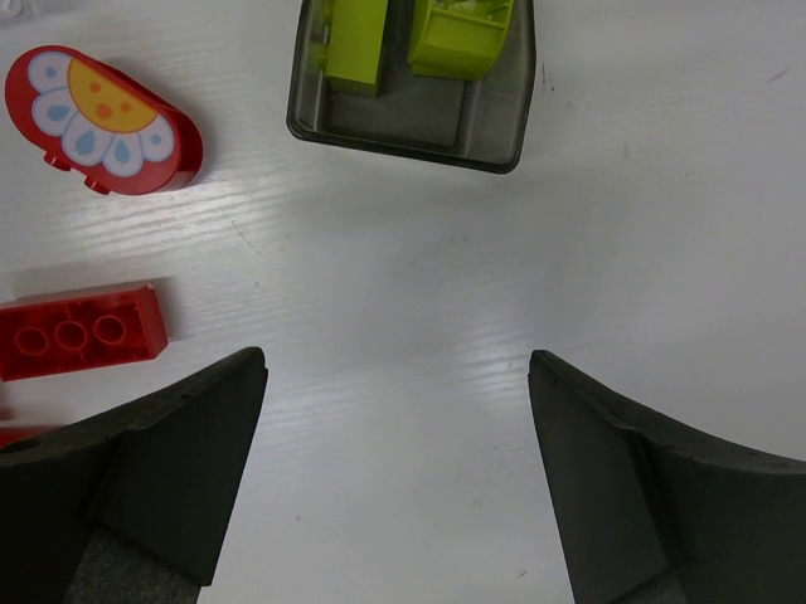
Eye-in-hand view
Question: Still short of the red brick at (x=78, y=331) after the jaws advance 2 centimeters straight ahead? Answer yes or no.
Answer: Yes.

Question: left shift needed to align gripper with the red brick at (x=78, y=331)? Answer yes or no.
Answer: Yes.

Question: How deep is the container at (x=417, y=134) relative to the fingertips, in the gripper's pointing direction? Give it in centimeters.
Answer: 12.2 centimeters.

